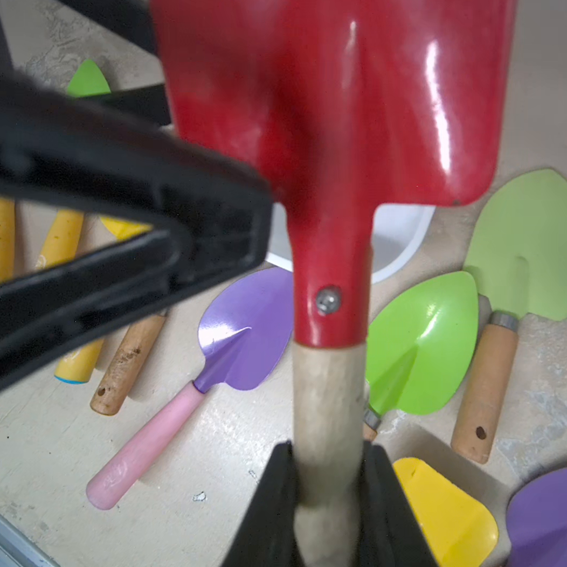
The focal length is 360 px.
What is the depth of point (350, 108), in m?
0.074
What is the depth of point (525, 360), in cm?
25.7
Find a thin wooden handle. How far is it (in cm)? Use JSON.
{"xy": [497, 344], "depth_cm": 24.3}
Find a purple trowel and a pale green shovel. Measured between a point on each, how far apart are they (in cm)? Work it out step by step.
Purple trowel: pixel (249, 317), depth ≈ 29.3 cm
Pale green shovel: pixel (530, 241), depth ≈ 26.6 cm
Offset across the image ≈ 21.8 cm
Depth offset = 29.3 - 26.6 = 2.7 cm
Distance = √(offset across the image² + depth offset²) = √(21.8² + 2.7²) = 22.0 cm
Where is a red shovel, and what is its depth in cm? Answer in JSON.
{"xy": [336, 50], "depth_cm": 7.0}
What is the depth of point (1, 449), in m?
0.334
